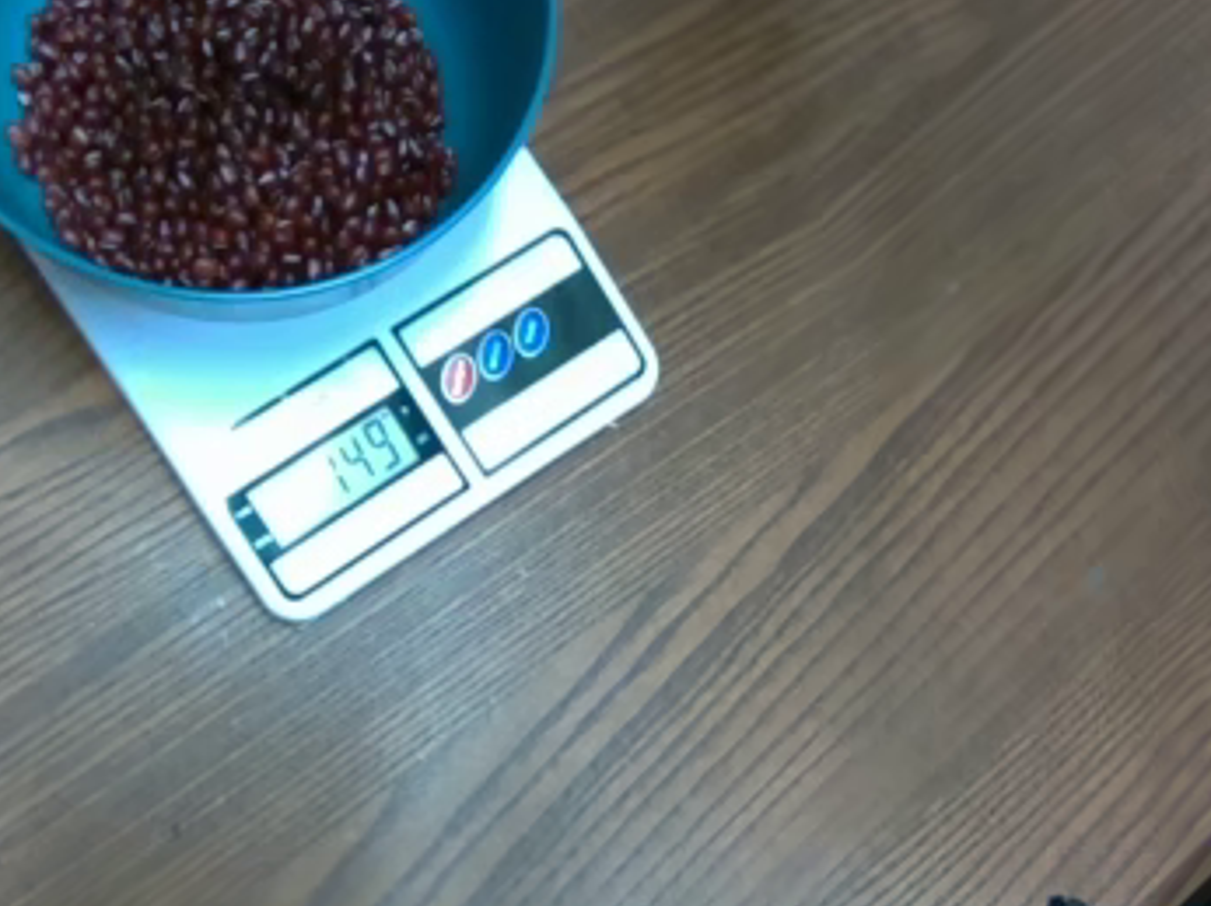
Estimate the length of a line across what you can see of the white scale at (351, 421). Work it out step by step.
True span: about 15.1 cm
Opposite edges: (161, 450), (554, 193)
Span in pixels = sqrt((554 - 161)^2 + (450 - 193)^2) = 470 px
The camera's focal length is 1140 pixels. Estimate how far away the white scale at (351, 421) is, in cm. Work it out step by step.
Depth = focal length * true span / span in pixels = 1140 * 15.1 / 470 = 36.6 cm
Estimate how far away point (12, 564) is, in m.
0.352
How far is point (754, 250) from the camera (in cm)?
40.7
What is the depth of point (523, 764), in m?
0.372
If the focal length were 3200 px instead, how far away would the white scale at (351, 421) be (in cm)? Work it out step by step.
Depth = focal length * true span / span in pixels = 3200 * 15.1 / 470 = 102.8 cm
